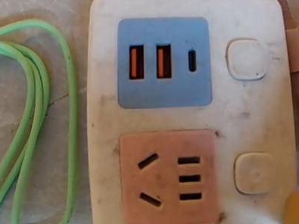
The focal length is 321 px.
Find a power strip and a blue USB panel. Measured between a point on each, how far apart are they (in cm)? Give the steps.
Power strip: pixel (259, 122), depth ≈ 11.4 cm
Blue USB panel: pixel (164, 63), depth ≈ 11.1 cm
Difference in the image plane ≈ 4.0 cm
Depth difference = 11.4 − 11.1 = 0.3 cm
Total distance = √(difference in the image plane² + depth difference²) = √(4.0² + 0.3²) = 4.0 cm
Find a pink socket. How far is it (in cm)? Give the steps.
Pixel: (169, 179)
Edge pixels: (121, 182), (216, 176)
Span in the image = √((216 − 121)² + (182 − 176)²) = 95 px
Real span ≈ 3.3 cm
Distance = focal length × real span ÷ span in the image = 321 × 3.3 ÷ 95 = 11.2 cm
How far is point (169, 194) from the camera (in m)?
0.107
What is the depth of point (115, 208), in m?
0.105
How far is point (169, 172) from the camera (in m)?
0.108
